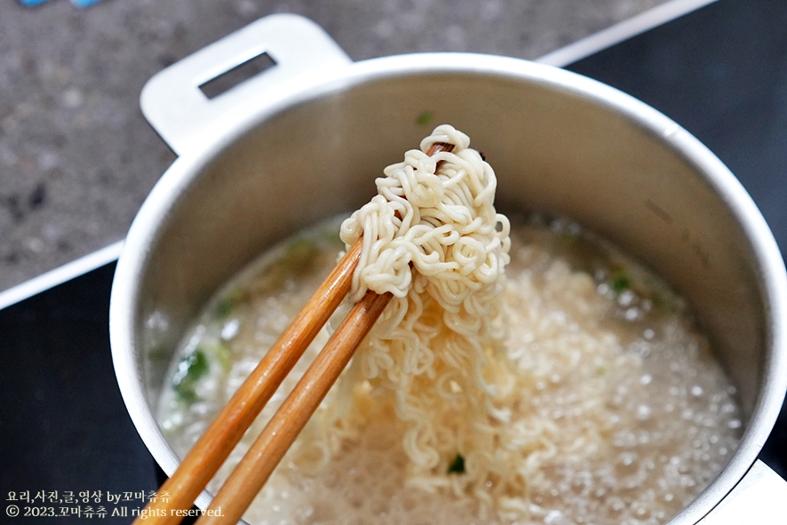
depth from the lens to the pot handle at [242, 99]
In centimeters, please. 30.7 cm from the camera.
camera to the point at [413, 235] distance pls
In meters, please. Around 0.249 m.
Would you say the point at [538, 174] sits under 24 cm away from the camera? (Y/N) N.
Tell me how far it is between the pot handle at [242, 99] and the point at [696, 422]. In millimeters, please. It comes to 151 mm.
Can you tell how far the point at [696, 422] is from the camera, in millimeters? 295 mm, roughly.
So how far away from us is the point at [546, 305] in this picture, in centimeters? Estimated at 31.8 cm.
